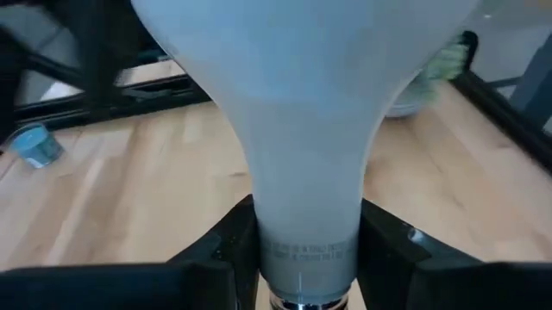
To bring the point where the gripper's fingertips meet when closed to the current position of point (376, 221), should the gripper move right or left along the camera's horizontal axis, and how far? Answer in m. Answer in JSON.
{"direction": "right", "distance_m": 0.019}

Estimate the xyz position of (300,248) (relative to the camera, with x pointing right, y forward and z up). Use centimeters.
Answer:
(0.7, 7.8, -2.6)

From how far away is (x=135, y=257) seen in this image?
283 millimetres

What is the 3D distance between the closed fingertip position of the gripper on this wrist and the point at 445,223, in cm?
22.4

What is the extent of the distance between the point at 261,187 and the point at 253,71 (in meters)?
0.032

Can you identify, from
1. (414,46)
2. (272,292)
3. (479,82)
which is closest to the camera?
(414,46)

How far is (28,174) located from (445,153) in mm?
559

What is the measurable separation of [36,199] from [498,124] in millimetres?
599

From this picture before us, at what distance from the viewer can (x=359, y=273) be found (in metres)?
0.093

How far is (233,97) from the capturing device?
6.7 centimetres

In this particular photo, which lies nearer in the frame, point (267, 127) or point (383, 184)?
point (267, 127)

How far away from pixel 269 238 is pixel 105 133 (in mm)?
454

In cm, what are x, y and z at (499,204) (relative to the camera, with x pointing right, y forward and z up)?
(22.0, 27.4, -4.8)

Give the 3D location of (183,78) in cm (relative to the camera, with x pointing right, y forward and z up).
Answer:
(-16.1, 47.7, 13.3)

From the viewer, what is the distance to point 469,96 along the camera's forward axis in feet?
1.281

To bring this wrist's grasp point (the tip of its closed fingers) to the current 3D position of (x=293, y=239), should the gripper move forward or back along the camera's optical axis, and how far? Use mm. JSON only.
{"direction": "back", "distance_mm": 31}

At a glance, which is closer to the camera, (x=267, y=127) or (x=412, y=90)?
(x=267, y=127)

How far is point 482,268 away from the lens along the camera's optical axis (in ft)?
0.155

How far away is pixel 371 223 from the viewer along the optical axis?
83 millimetres

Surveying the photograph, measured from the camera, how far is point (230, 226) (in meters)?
0.076

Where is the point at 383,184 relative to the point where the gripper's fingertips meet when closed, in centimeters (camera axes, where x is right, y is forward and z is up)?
(10.7, 20.0, -1.3)

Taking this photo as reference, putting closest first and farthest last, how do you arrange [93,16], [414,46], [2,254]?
1. [414,46]
2. [93,16]
3. [2,254]

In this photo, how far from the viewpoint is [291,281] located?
0.270 feet

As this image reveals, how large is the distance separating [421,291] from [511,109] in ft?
1.276

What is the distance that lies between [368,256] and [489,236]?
0.788 feet

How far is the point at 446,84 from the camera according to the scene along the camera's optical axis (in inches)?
16.60

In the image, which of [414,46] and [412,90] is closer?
[414,46]
